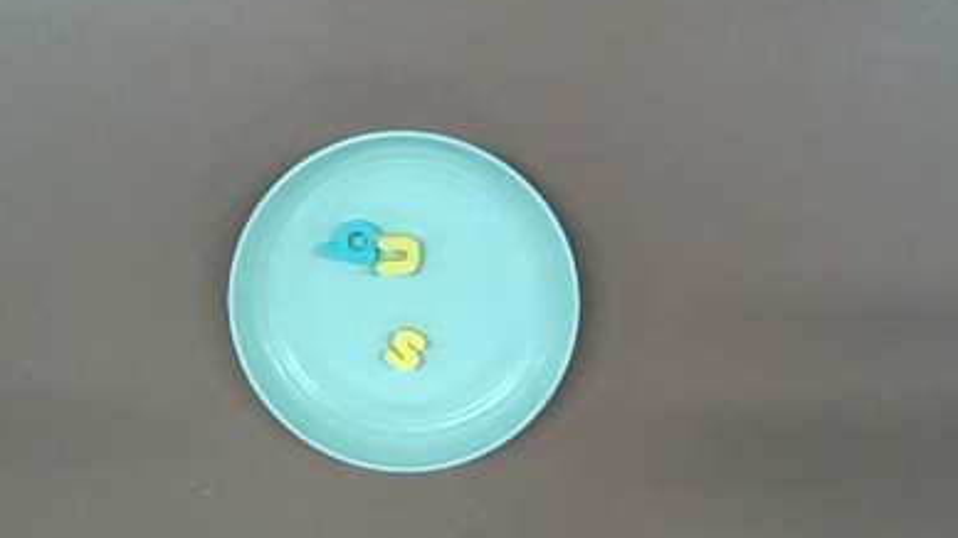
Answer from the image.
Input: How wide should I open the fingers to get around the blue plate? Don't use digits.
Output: twenty centimetres
